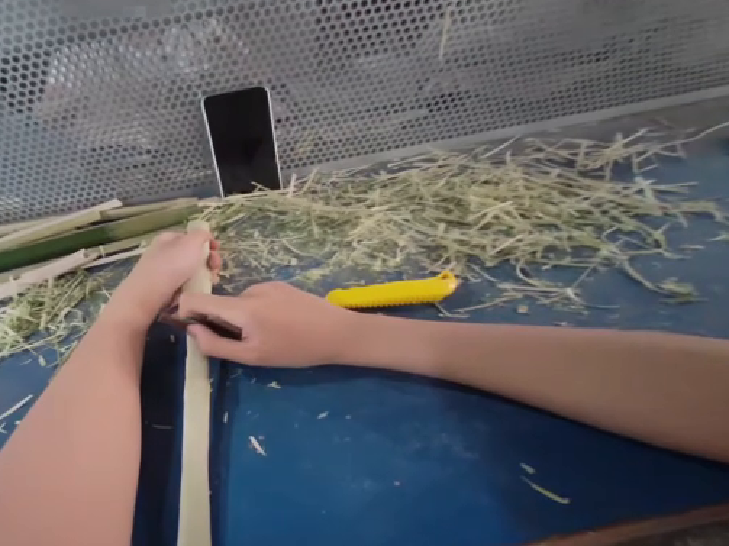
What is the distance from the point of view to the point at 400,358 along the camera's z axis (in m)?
0.35

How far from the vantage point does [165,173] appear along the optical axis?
57.9 cm

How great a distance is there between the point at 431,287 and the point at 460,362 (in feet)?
0.42

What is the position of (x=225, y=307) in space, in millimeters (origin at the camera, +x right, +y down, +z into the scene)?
(-96, 31, 315)

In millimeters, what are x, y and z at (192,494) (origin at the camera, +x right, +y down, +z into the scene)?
(-97, 182, 239)

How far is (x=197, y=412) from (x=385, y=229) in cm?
35.9

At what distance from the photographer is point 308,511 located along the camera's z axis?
0.838ft

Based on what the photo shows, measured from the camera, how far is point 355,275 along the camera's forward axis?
48.9cm

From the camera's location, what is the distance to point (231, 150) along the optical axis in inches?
22.92

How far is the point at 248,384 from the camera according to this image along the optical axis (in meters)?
0.34

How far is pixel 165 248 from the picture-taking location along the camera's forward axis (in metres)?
0.40

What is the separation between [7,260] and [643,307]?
2.065ft

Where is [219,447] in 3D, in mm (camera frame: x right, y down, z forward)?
(-94, 163, 285)

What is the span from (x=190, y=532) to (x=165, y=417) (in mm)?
110

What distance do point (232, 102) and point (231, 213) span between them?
0.544ft

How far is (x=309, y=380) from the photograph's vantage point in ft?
1.15

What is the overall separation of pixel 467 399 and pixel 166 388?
8.99 inches

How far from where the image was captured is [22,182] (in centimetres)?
50.2

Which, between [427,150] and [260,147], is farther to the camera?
[427,150]
